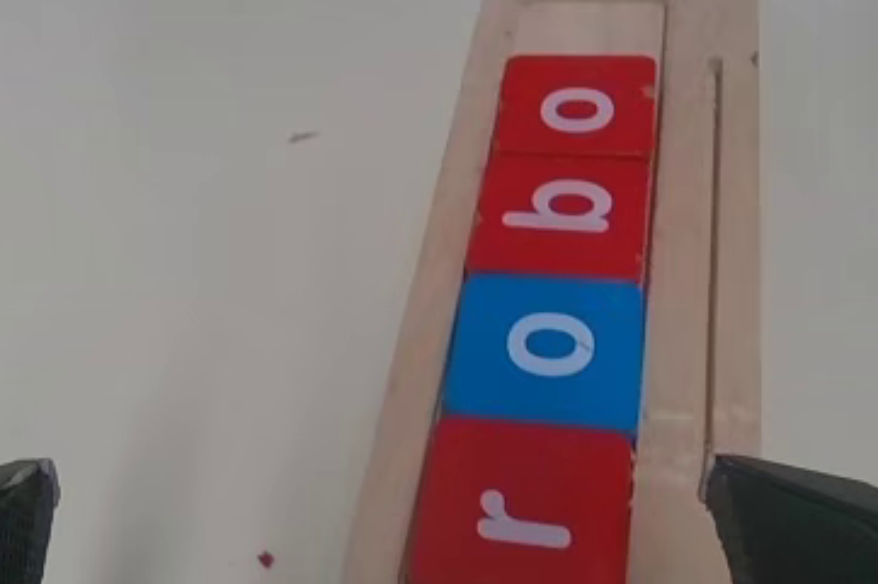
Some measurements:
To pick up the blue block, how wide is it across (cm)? I'd estimate 2.8 cm.
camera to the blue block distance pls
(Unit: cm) The depth is 14.8 cm.
